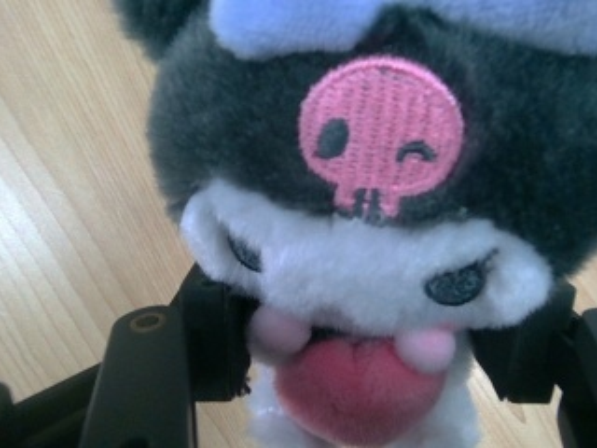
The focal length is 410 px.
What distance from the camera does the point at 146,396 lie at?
0.178 ft

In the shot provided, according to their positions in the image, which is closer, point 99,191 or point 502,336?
point 502,336

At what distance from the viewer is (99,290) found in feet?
0.710

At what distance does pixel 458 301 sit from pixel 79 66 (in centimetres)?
22.4

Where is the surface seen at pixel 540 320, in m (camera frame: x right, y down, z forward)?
(0.044, 0.017, 0.070)

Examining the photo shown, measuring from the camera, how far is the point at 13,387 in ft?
0.708

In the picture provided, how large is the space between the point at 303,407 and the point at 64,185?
0.193m

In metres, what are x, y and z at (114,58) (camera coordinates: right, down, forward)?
(-0.095, -0.086, 0.215)

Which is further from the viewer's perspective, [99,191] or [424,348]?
[99,191]

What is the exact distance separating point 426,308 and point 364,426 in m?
0.023

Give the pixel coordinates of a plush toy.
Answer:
[364,215]

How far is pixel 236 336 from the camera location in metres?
0.078

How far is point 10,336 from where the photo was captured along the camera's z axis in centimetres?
21.5

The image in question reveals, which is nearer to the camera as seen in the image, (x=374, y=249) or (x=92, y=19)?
(x=374, y=249)

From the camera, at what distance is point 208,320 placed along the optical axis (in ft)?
0.246

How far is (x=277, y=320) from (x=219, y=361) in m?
0.013

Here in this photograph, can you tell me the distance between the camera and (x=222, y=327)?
0.075m

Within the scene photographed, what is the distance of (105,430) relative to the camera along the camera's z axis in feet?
0.161
